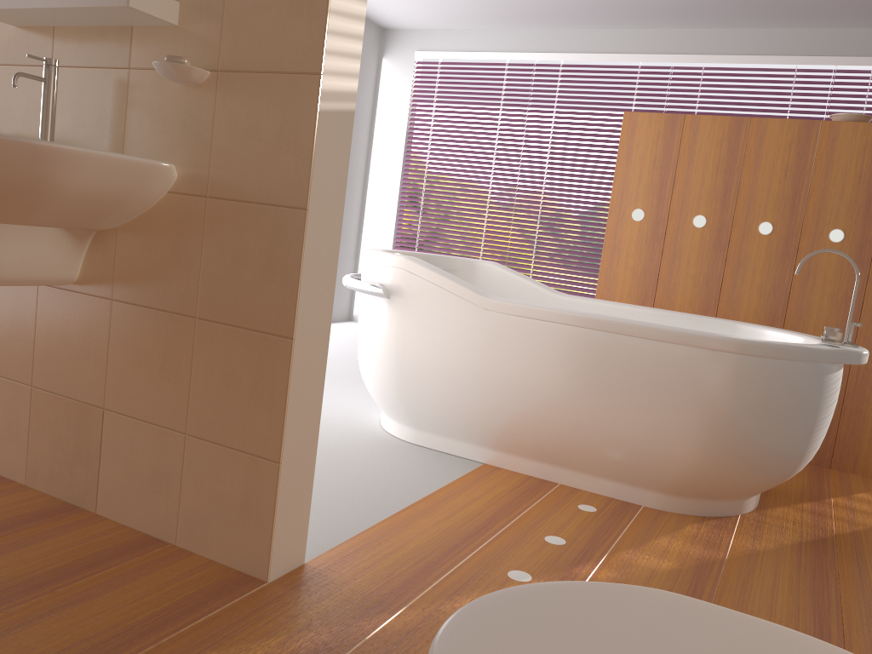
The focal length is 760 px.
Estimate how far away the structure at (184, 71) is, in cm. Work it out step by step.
Edge pixels: (152, 66), (209, 74)
Real size ≈ 12.2 cm
Apparent size = √((209 − 152)² + (74 − 66)²) = 58 px
Depth = focal length × real size ÷ apparent size = 760 × 12.2 ÷ 58 = 159.9 cm
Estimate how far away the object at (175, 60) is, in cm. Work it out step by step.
Edge pixels: (164, 58), (189, 62)
Real size ≈ 5.3 cm
Apparent size = √((189 − 164)² + (62 − 58)²) = 25 px
Depth = focal length × real size ÷ apparent size = 760 × 5.3 ÷ 25 = 161.1 cm
